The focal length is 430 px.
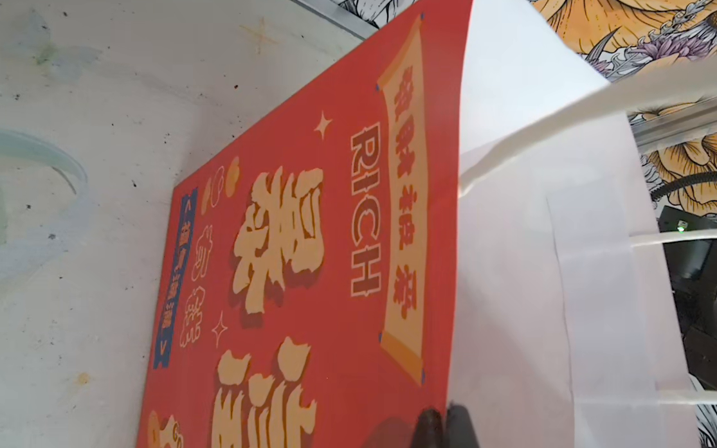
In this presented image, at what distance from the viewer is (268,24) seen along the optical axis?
40.4 cm

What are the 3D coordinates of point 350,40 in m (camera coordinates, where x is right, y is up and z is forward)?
(-0.005, 0.182, 0.456)

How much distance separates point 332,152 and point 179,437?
0.520 feet

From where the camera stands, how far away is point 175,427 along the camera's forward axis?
24.3 cm

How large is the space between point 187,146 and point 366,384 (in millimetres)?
277

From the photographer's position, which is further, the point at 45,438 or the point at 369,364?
the point at 45,438

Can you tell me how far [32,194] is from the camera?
11.55 inches

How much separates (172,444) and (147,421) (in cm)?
5.3

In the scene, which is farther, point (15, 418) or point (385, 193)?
point (15, 418)

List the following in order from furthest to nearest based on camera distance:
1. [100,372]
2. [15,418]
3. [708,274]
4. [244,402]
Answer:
[708,274]
[100,372]
[15,418]
[244,402]

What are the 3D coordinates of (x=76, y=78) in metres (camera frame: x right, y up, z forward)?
(-0.175, 0.090, 0.315)

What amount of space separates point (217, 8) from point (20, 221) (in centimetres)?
20.2

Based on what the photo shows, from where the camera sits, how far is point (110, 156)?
318 mm

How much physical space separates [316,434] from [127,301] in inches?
8.59

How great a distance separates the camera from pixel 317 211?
0.512ft

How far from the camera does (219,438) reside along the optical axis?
193mm

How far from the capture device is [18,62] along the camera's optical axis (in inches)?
11.81

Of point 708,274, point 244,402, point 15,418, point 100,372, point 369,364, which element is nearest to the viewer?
point 369,364

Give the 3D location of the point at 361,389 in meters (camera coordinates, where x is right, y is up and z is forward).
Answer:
(0.002, -0.040, 0.117)

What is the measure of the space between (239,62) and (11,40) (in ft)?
0.45

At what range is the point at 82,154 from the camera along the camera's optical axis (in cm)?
31.0

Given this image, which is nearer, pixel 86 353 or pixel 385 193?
pixel 385 193

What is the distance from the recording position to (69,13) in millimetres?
320
